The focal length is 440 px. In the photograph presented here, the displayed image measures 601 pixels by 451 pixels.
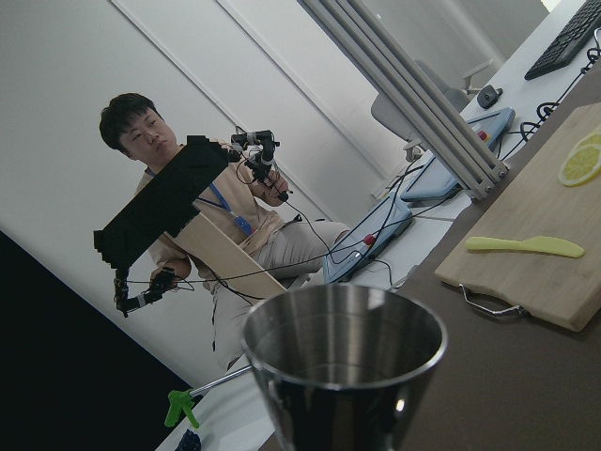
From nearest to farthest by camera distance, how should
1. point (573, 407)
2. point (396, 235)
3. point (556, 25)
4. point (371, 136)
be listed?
point (573, 407) < point (396, 235) < point (556, 25) < point (371, 136)

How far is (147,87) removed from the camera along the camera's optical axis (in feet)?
7.770

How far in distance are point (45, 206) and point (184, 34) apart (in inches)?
46.50

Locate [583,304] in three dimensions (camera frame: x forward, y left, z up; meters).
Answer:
(0.382, -0.248, -0.068)

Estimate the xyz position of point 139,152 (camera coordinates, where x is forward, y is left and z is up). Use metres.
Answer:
(1.566, 0.579, 0.270)

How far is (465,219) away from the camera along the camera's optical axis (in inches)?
26.38

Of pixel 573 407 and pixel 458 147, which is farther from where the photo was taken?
pixel 458 147

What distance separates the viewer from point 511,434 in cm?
36.4

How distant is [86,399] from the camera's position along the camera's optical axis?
7.386 feet

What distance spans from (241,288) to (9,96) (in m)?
1.828

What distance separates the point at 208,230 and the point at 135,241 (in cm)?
19.2

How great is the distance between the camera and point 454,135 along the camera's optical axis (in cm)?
65.7

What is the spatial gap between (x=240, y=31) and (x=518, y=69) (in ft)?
5.434

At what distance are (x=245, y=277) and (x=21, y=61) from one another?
1.875 m

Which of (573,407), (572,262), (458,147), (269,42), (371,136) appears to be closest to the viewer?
(573,407)

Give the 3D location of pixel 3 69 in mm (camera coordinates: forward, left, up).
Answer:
(2190, 1503, 798)

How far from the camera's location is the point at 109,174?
233.4 cm

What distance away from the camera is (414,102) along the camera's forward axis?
2.103 ft

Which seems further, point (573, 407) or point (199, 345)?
point (199, 345)

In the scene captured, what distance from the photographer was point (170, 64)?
239.1cm

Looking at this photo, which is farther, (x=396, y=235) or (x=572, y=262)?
(x=396, y=235)

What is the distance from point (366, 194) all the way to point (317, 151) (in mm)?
411

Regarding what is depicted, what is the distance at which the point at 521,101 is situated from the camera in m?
1.143
